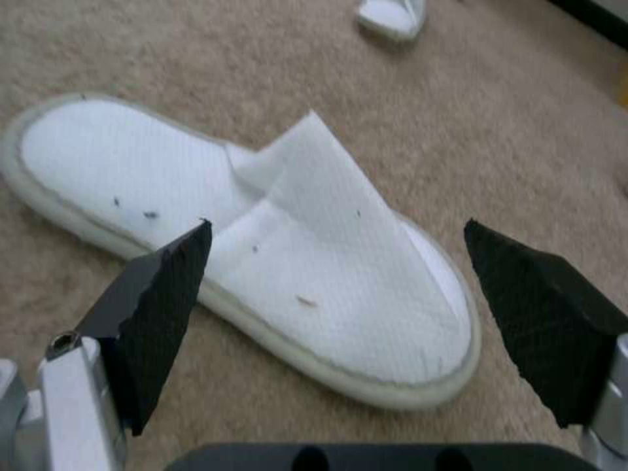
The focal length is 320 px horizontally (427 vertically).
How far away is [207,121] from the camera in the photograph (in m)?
0.24

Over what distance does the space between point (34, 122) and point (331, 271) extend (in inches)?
7.24

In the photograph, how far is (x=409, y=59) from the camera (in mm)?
413

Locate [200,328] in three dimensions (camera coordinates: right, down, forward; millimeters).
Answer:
(-57, 35, 159)

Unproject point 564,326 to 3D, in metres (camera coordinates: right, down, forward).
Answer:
(0.066, 0.018, 0.081)

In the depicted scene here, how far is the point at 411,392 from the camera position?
0.16 m

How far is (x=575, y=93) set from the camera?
564 mm

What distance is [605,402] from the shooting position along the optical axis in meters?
0.07

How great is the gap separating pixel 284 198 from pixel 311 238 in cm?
2.5

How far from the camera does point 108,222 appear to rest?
0.16 meters

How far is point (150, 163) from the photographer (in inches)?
7.47

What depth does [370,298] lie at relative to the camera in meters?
0.18

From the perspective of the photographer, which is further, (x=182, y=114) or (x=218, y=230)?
(x=182, y=114)

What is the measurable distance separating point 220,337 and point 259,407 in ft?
0.11

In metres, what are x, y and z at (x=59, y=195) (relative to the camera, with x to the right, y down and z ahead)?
(-0.132, -0.016, 0.162)

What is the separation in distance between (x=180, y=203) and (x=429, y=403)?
161 mm

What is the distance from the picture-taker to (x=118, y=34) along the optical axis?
252 millimetres

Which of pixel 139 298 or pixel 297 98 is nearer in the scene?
pixel 139 298

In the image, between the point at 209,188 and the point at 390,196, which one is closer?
the point at 209,188

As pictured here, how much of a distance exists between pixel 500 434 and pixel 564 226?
0.21 metres

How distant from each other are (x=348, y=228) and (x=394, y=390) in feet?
0.24

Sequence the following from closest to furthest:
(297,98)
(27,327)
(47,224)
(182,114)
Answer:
1. (27,327)
2. (47,224)
3. (182,114)
4. (297,98)

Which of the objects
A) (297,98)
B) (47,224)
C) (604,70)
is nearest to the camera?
(47,224)
